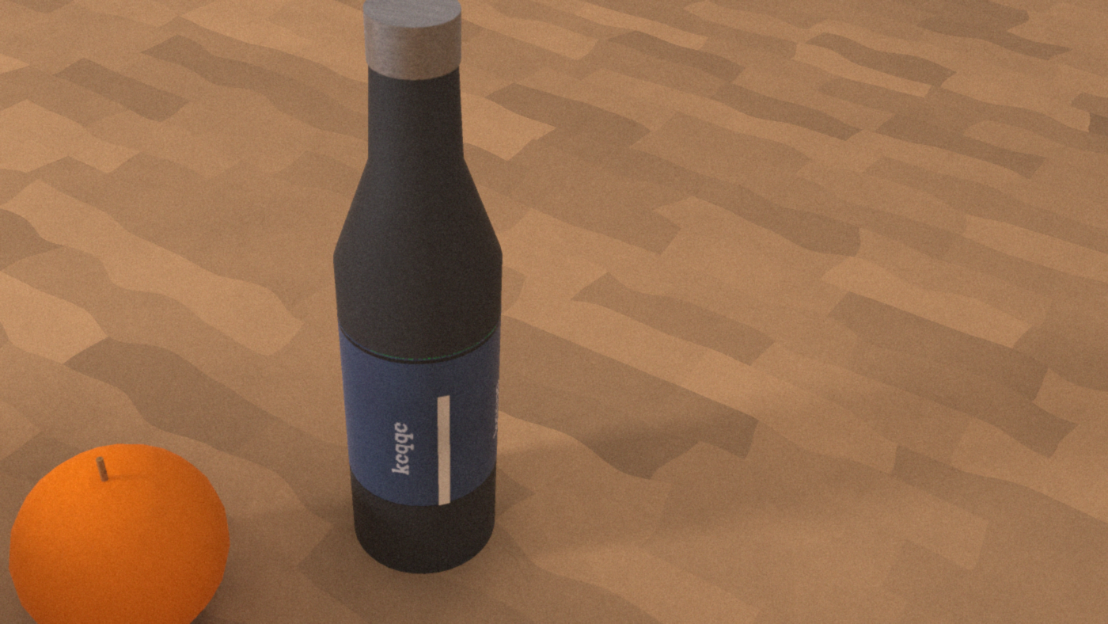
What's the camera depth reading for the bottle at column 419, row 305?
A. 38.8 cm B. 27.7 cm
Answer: A
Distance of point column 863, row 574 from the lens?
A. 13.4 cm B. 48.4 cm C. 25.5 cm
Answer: B
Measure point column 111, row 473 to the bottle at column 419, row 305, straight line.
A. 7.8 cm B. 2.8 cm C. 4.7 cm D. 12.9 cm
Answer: D
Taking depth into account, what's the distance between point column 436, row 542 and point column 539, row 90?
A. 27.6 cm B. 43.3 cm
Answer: B
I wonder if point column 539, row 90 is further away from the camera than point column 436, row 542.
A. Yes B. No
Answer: A
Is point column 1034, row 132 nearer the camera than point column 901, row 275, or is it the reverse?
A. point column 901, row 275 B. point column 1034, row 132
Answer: A
